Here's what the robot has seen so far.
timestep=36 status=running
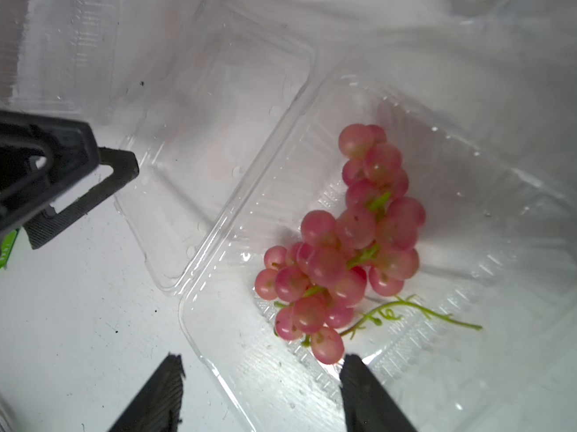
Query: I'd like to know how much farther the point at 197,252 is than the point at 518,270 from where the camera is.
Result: by 8.6 cm
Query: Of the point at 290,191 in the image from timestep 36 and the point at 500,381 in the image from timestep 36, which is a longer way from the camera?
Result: The point at 290,191 in the image from timestep 36 is more distant.
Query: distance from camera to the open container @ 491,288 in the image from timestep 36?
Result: It's roughly 16.4 cm from the lens.
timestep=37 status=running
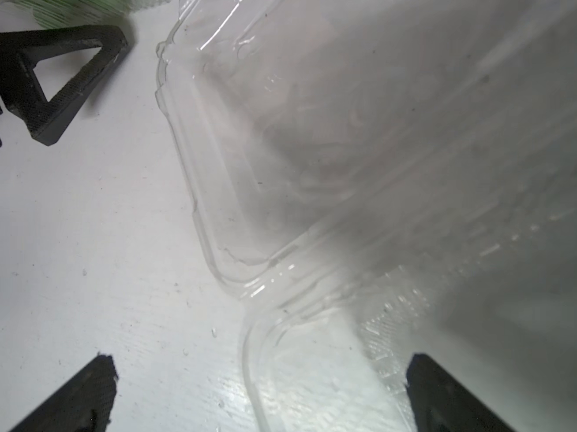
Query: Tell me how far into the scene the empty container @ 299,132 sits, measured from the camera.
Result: About 13.7 cm from the camera.
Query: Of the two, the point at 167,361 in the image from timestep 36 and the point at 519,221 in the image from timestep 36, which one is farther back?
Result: The farther one is the point at 519,221 in the image from timestep 36.
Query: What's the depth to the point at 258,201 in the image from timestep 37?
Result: Estimated at 14.6 cm.
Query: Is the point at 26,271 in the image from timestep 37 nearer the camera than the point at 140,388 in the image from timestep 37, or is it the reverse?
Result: The point at 140,388 in the image from timestep 37, it seems.
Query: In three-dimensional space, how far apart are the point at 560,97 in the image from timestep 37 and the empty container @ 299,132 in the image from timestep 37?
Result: Just about 8.9 cm.
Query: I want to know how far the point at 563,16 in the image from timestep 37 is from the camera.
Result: Around 10.1 cm.
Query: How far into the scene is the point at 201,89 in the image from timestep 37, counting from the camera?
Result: Approximately 15.9 cm.
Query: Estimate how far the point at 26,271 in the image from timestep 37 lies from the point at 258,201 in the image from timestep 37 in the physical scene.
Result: That's roughly 23.7 cm.
